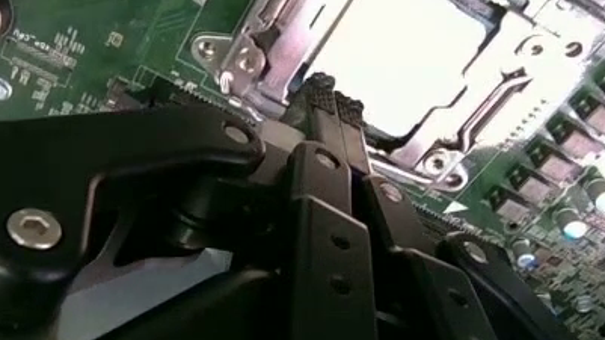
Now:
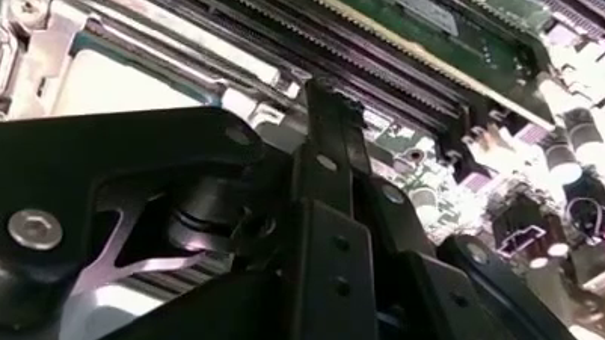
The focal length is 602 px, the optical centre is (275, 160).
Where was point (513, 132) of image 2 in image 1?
out of view
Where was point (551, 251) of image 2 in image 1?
out of view
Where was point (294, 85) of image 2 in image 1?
[568, 7]
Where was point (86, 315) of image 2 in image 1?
hidden
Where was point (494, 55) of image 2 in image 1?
out of view
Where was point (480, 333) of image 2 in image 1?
on the gripper
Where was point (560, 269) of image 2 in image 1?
out of view
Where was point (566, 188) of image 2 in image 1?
out of view
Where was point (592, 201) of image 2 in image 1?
out of view
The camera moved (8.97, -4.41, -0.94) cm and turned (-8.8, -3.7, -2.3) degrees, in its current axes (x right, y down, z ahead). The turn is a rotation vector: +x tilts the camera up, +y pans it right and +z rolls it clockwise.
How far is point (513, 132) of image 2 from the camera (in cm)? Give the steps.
In image 1: out of view, so can't triangulate
Depth by eye ~ 14.4 cm
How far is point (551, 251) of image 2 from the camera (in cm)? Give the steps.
In image 1: out of view, so can't triangulate
Depth by eye ~ 18.2 cm
